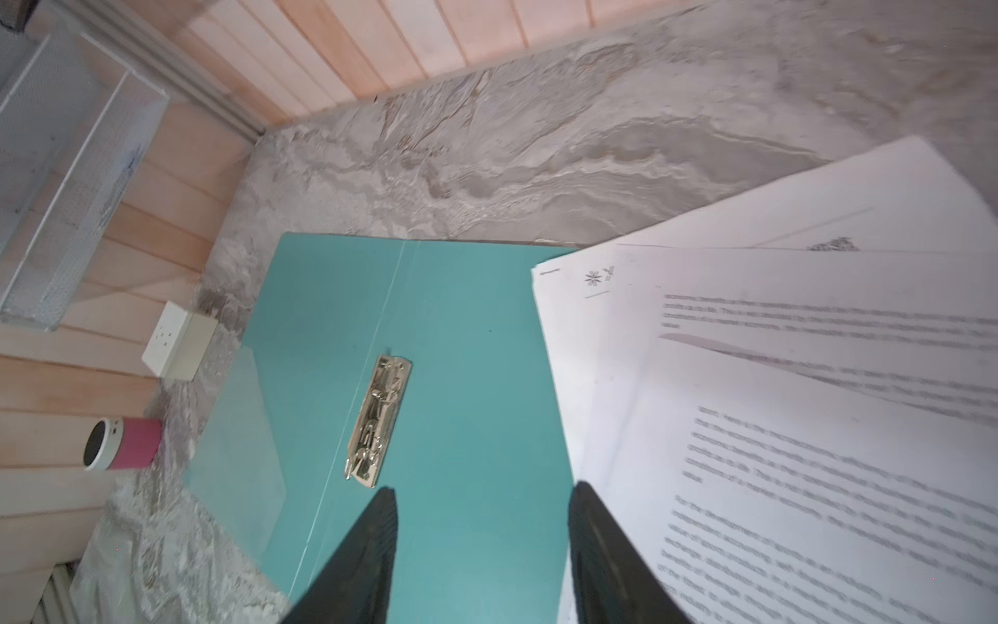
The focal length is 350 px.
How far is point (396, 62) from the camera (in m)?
0.446
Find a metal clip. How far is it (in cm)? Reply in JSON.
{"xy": [382, 397], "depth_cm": 29.8}
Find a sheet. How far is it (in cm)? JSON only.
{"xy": [889, 200], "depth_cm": 17.6}
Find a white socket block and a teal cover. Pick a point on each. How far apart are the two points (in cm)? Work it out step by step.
White socket block: pixel (182, 334), depth ≈ 46.8 cm
Teal cover: pixel (434, 302), depth ≈ 30.6 cm
Difference across the image ≈ 35.9 cm
Depth difference = 46.8 - 30.6 = 16.2 cm
Total distance = sqrt(difference across the image^2 + depth difference^2) = sqrt(35.9^2 + 16.2^2) = 39.4 cm
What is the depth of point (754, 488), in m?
0.168
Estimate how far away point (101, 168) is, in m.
0.446
